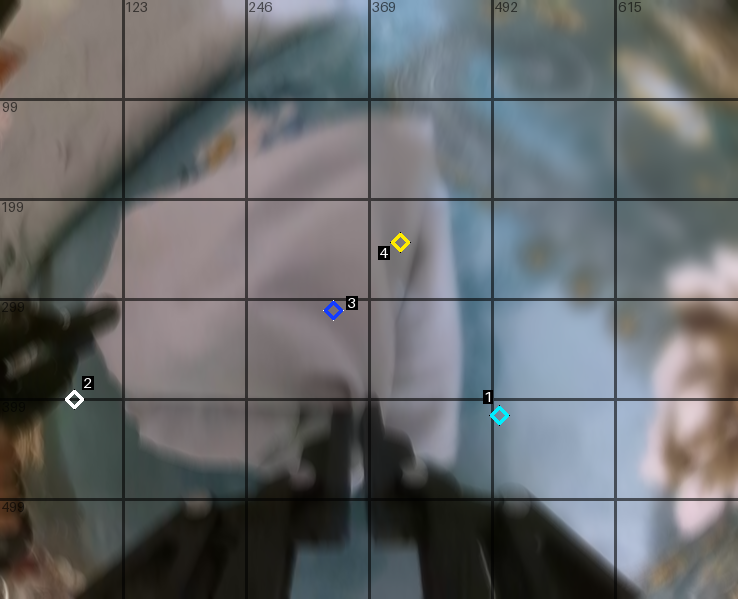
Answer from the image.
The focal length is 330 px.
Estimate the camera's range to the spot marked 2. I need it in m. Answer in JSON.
{"value_m": 0.247}
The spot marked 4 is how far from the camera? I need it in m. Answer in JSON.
{"value_m": 0.144}
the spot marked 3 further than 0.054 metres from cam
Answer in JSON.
{"value": true}
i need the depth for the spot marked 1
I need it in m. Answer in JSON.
{"value_m": 0.132}
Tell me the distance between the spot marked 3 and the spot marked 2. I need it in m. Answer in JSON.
{"value_m": 0.347}
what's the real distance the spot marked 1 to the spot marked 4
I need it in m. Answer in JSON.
{"value_m": 0.088}
